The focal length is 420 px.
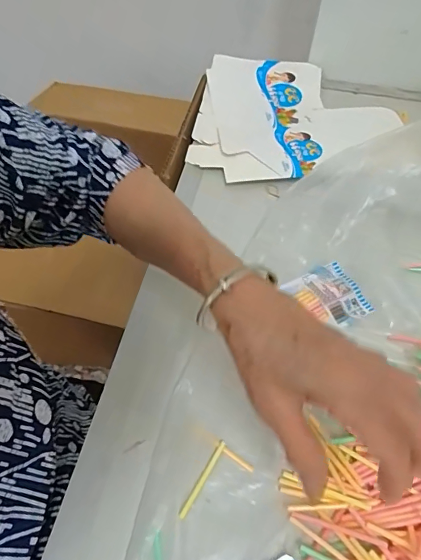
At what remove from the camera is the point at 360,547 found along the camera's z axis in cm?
28.3

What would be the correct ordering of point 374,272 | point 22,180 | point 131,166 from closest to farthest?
point 22,180
point 131,166
point 374,272

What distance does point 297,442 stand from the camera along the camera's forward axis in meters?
0.230

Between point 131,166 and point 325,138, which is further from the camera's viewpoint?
point 325,138

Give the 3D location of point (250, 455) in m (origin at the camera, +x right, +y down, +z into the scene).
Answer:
(0.031, 0.138, 0.328)

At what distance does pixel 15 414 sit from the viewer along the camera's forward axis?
0.851 ft

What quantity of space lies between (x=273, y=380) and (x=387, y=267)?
10.96 inches

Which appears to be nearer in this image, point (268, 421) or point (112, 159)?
point (268, 421)

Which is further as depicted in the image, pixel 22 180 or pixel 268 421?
pixel 22 180

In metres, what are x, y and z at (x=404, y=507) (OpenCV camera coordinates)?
(0.136, 0.159, 0.292)

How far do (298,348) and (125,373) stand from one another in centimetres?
20.0

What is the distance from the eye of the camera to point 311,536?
29.0cm

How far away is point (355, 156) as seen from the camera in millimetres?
435

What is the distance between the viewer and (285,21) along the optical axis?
1.023 m

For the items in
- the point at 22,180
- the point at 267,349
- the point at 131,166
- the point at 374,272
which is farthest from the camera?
the point at 374,272

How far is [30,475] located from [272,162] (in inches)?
16.52

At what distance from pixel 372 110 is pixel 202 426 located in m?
0.499

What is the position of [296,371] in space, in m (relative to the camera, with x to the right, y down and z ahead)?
(0.044, 0.047, 0.213)

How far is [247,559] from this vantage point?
0.942 feet

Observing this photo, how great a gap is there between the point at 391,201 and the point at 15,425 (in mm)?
394

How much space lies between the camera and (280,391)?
22.0 centimetres

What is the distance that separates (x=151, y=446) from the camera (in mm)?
332

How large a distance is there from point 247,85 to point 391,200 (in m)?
0.307
